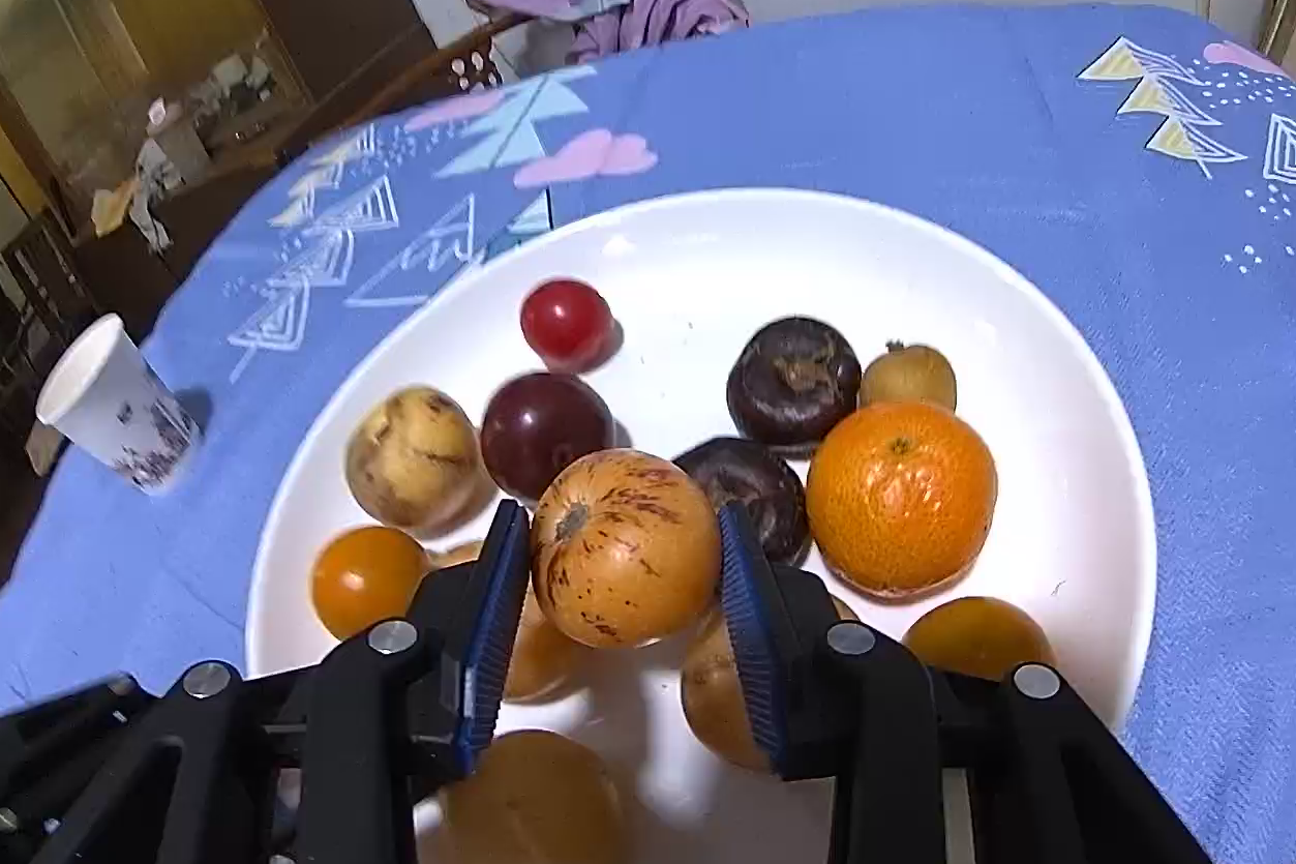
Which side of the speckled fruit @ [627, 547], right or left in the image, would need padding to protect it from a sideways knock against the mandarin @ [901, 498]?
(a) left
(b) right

b

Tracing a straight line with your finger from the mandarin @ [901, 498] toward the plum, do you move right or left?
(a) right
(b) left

b

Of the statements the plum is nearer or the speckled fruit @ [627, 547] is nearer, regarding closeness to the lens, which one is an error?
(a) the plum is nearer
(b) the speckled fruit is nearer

a

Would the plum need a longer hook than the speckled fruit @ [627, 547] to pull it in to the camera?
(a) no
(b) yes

b

